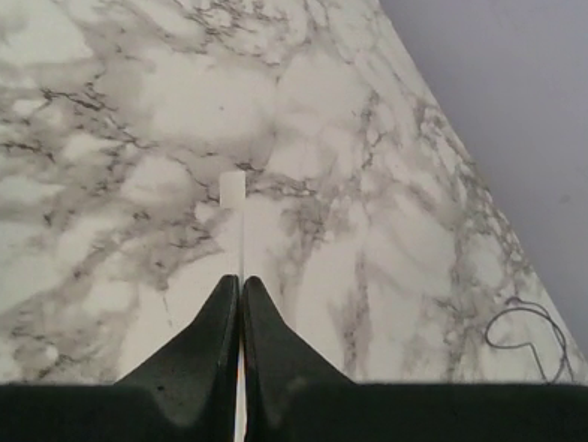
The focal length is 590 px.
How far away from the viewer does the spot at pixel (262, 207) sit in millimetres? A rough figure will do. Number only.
307
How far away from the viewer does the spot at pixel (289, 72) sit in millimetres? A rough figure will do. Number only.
405
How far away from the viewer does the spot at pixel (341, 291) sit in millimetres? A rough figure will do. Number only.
334
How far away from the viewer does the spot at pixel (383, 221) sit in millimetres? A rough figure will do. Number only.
421
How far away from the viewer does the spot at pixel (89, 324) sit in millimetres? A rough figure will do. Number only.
194
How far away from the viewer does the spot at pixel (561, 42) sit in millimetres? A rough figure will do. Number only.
687
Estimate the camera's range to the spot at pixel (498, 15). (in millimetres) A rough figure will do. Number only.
705
